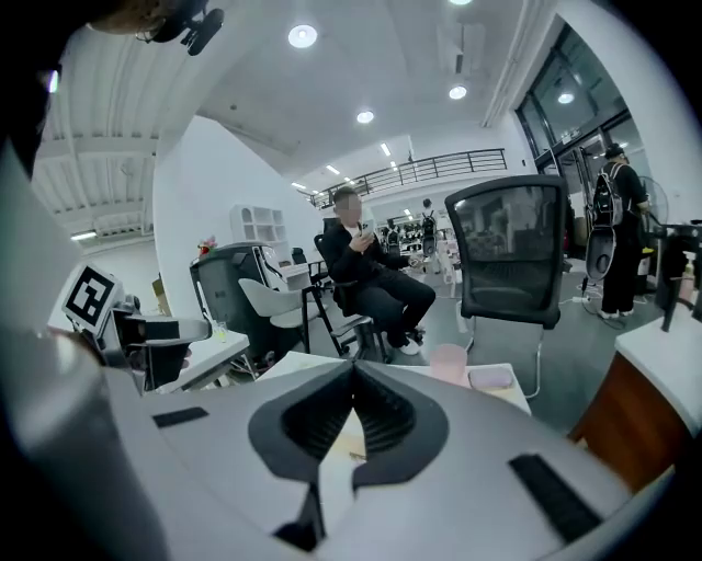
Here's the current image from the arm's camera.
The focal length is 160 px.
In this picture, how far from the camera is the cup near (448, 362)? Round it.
0.29 meters
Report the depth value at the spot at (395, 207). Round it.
5.69 meters
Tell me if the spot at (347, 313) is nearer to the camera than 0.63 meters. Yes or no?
no
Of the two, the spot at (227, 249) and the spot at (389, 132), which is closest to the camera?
the spot at (227, 249)
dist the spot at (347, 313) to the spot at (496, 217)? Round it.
1.02 meters
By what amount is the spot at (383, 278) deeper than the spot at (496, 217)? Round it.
0.63 meters
